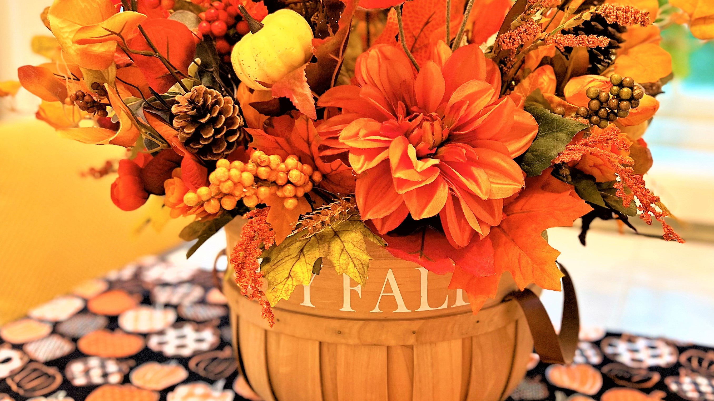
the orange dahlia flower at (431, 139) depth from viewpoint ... 74.2cm
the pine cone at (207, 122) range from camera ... 73.9cm
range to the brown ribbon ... 89.0cm
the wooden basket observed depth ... 83.2cm
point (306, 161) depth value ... 78.6cm
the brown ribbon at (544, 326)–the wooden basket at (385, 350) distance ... 14.1cm
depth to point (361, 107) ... 76.0cm
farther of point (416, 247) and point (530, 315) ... Point (530, 315)
